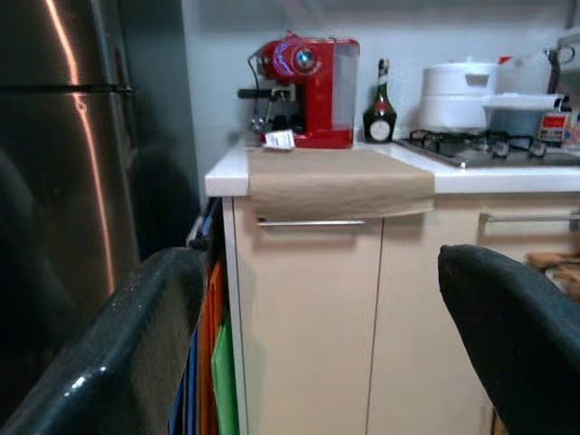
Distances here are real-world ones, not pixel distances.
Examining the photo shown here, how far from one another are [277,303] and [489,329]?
0.690 metres

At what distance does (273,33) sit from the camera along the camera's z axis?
108.5 centimetres

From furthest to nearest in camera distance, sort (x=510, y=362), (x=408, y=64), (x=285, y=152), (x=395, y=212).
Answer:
(x=408, y=64) → (x=285, y=152) → (x=395, y=212) → (x=510, y=362)

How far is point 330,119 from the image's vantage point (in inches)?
37.65

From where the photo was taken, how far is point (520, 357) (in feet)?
0.224

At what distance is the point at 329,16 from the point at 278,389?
3.365 ft

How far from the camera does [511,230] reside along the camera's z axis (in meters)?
0.722

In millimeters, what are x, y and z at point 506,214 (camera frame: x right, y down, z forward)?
(416, -6, 710)

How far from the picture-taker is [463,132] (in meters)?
0.963

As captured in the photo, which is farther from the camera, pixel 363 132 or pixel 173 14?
pixel 363 132

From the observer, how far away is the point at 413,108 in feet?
3.897

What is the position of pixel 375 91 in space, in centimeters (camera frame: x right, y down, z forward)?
(26.2, -40.1, 116.0)

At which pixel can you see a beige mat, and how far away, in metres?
(341, 180), 0.657 metres

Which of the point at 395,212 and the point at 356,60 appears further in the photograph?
the point at 356,60

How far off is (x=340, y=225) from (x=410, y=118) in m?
0.674

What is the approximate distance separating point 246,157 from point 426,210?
40.9 cm

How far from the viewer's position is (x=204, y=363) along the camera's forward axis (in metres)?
0.701

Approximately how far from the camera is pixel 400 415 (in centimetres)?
86.2
